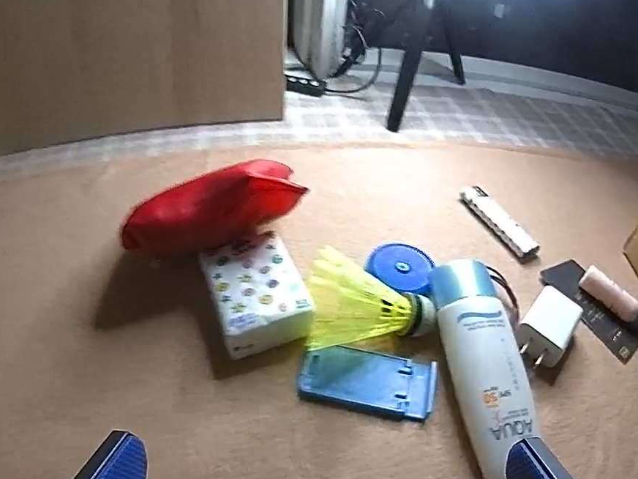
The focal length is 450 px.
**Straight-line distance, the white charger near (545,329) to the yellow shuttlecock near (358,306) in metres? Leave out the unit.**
0.128

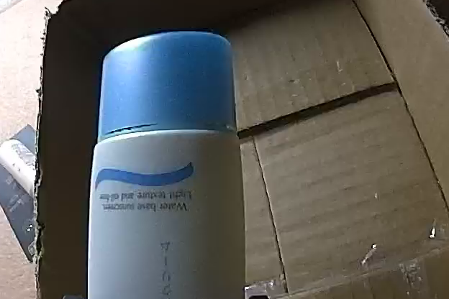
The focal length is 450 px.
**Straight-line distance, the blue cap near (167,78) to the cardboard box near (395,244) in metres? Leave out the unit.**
0.121

